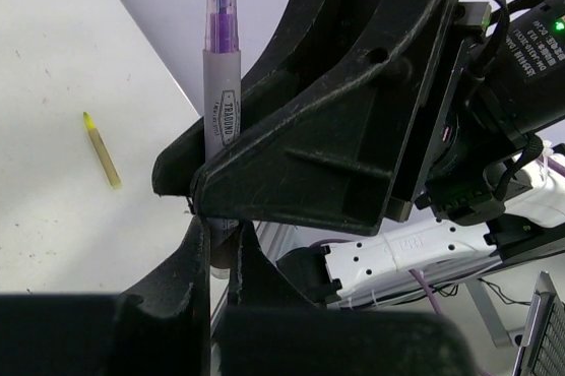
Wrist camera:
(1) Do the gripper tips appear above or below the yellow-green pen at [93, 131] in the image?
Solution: The gripper tips appear below the yellow-green pen at [93, 131] in the image.
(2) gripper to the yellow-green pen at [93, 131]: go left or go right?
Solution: Pretty sure it's left.
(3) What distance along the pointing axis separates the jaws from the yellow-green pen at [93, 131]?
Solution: The yellow-green pen at [93, 131] is 27.9 centimeters ahead.
